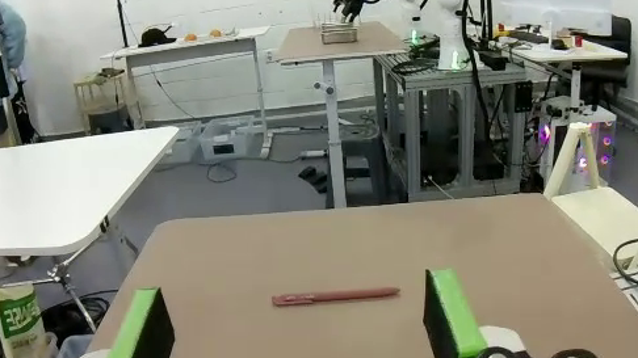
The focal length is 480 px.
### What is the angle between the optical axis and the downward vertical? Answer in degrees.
Roughly 65 deg.

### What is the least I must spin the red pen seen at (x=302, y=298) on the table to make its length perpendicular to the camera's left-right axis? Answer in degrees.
Roughly 90 deg.

